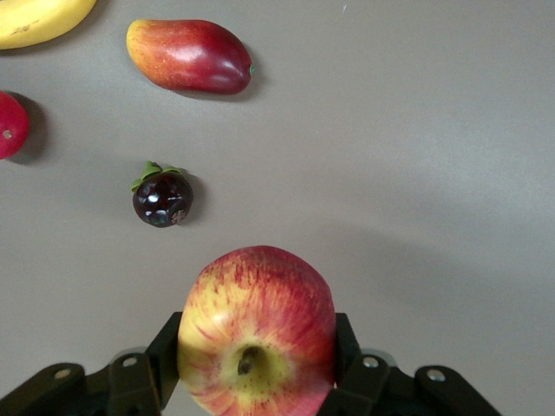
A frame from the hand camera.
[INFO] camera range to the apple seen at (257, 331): 12.4 centimeters
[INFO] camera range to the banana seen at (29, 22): 31.6 centimeters
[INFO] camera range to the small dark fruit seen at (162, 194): 33.7 centimeters
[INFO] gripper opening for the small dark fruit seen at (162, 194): 6.4 centimeters
